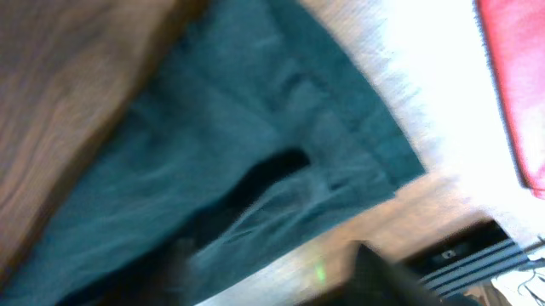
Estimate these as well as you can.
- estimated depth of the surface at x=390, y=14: 13.9 cm
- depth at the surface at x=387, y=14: 13.9 cm
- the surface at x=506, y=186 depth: 21.9 cm
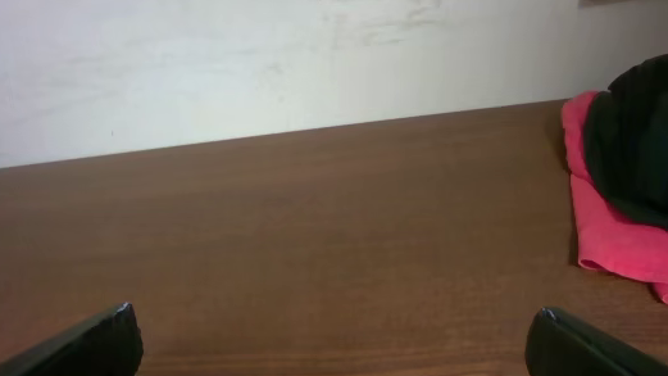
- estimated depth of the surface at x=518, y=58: 56.6 cm
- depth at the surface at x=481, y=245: 36.3 cm
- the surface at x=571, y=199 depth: 40.1 cm
